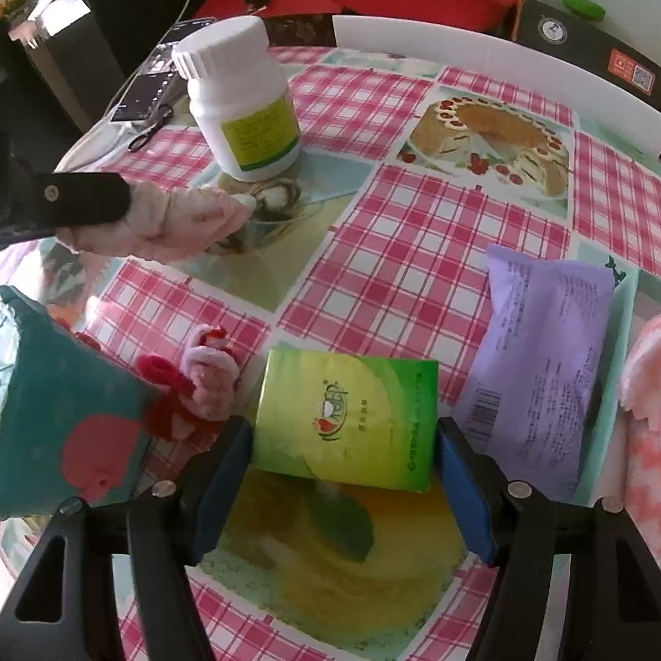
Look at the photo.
<question>An arrow in the image starts at the green tissue pack and ends at the red heart. Ignoring vertical movement, which way does it point, right or left?</question>
<answer>Left</answer>
<question>If a scanner swept across the photo starting from its left edge, which would it reach first, the red heart or the purple packet at column 542, row 374?</question>
<answer>The red heart</answer>
<question>If a card slides sideways across the lens and the purple packet at column 542, row 374 is still visible after the green tissue pack is hidden, which side did the card come from, right or left?</question>
<answer>Left</answer>
